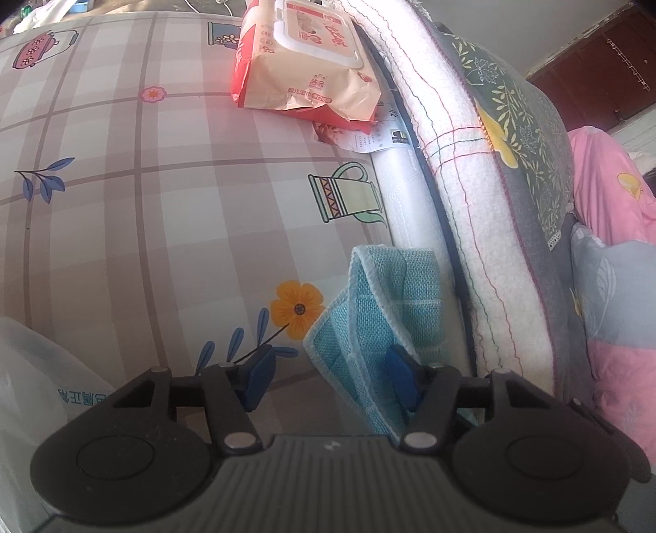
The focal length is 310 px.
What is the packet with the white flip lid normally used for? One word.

Wiping

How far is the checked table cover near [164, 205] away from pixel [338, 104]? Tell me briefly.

Roughly 0.141 m.

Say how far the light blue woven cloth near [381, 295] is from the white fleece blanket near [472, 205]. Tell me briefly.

Around 0.114 m.

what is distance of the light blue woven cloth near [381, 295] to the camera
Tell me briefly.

Close to 0.135 m.

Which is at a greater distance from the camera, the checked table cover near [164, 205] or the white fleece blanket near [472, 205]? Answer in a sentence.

The white fleece blanket, it's more distant.

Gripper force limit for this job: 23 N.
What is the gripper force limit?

The gripper force limit is 23 N.

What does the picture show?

A black gripper is over a checked, patterned cover with a blue cloth and a packet of wipes on it, beside folded bedding and a person in pink.

